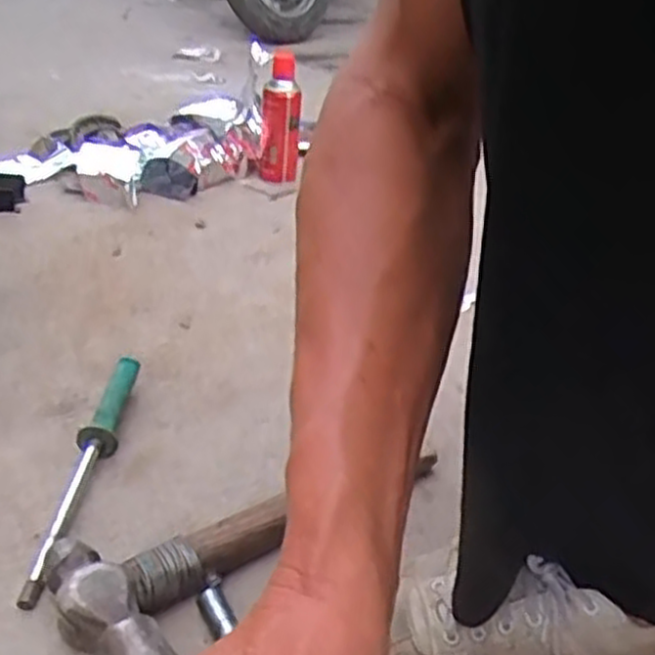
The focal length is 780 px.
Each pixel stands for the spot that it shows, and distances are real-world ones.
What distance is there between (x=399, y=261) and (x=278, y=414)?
0.379 meters

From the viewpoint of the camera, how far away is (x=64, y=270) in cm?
91.4

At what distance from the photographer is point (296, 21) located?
7.214ft

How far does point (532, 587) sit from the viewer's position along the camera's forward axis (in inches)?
17.56

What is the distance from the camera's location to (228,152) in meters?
1.198

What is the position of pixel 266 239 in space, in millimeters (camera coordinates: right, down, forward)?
(-81, -117, 1042)

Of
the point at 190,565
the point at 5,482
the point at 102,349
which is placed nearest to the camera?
the point at 190,565

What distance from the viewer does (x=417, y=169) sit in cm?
36.0

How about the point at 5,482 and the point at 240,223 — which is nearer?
the point at 5,482

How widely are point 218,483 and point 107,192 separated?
23.46 inches

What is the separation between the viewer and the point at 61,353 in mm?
760

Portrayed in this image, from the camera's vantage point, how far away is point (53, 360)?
74.9 cm

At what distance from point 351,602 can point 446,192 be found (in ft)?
0.653

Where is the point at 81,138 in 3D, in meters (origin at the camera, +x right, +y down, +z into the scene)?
(-0.392, -0.302, 1.265)

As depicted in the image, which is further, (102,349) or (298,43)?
(298,43)

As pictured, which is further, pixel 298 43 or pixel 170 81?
pixel 298 43

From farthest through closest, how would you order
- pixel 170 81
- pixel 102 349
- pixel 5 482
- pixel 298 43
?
pixel 298 43 > pixel 170 81 > pixel 102 349 > pixel 5 482

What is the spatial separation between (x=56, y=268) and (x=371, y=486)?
0.714 m

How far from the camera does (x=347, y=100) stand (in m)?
0.370

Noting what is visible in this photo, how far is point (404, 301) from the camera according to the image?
340 millimetres

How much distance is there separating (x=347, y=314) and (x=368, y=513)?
0.087 m

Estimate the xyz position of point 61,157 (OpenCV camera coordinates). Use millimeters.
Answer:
(-386, -246, 1149)

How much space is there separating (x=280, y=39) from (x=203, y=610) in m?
1.887
